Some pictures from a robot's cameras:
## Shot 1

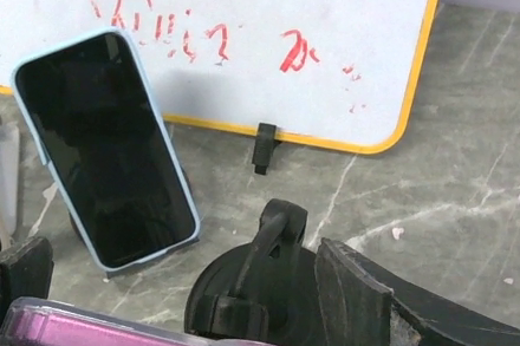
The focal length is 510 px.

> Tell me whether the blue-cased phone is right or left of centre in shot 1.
left
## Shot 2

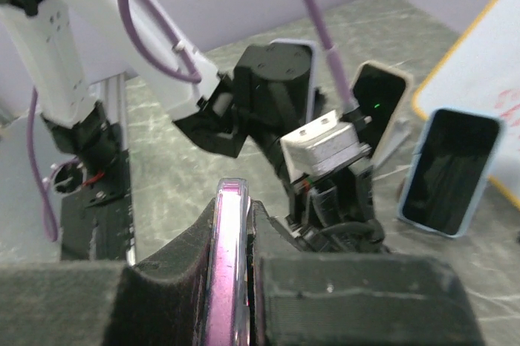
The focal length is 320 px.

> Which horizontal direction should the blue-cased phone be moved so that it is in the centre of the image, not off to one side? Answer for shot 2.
left
